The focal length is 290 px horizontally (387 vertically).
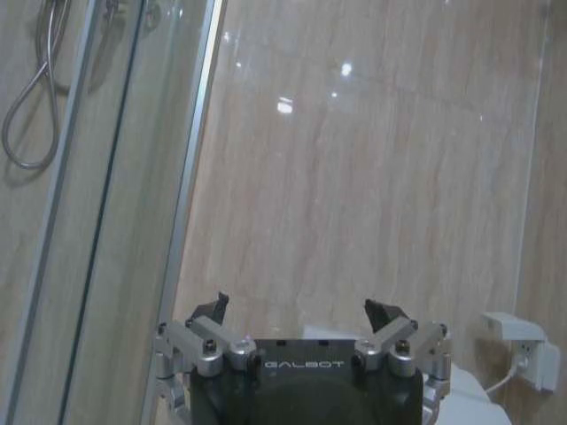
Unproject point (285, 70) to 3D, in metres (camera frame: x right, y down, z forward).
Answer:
(0.005, -0.330, 0.865)

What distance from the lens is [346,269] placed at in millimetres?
807

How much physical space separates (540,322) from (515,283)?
0.326ft

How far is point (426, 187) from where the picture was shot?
0.831 metres

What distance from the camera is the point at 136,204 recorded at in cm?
60.5

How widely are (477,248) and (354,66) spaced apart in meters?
0.548

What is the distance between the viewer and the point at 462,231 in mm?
828

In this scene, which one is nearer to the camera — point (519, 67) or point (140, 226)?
point (140, 226)

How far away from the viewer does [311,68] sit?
87.5cm

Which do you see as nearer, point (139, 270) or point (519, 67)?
point (139, 270)

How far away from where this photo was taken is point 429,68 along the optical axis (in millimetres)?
915

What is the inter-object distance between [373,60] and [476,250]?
1.735ft

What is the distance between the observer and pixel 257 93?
83.8cm

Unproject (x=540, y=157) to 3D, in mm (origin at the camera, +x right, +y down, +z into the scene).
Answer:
(731, -127, 807)

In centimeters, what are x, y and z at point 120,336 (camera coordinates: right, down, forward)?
(-35.2, 19.2, 61.7)

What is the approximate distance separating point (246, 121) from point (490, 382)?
2.920 feet

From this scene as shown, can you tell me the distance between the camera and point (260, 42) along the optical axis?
89.6 centimetres

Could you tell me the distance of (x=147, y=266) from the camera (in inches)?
27.17

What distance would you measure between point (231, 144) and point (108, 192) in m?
0.383

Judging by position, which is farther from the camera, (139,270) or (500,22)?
(500,22)

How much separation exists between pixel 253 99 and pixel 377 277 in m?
0.522
